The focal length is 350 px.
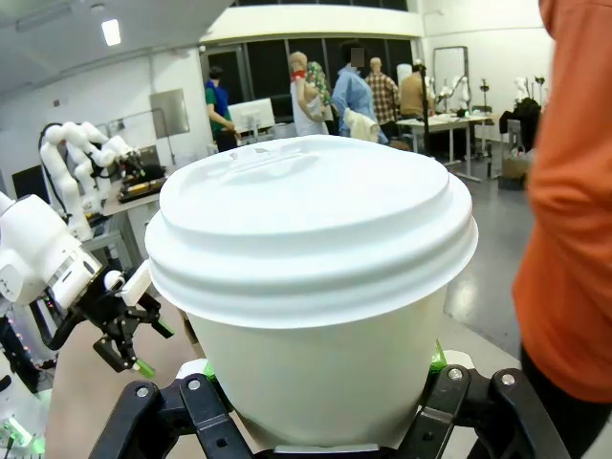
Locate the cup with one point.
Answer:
(306,239)

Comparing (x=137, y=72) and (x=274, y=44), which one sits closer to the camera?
(x=137, y=72)

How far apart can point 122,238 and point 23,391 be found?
1.517 meters

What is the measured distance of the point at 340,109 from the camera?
2825 millimetres

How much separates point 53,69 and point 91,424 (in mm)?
5849

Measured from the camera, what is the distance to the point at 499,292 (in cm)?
209.3

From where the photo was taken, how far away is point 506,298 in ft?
6.633

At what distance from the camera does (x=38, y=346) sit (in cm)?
182.5

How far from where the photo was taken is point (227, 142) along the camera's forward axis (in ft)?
14.995

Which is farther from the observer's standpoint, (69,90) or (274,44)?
(274,44)

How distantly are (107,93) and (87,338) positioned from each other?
5945 millimetres

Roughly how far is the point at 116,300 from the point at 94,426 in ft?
0.896

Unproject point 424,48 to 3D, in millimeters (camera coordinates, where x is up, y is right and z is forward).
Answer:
(4478, 2785, 7063)

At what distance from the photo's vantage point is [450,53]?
631.8 cm

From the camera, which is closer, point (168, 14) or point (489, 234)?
point (489, 234)

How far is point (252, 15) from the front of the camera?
556.2 cm

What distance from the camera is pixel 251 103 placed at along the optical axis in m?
4.734

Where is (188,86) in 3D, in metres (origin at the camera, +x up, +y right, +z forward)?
(2.779, -2.152, 5.742)
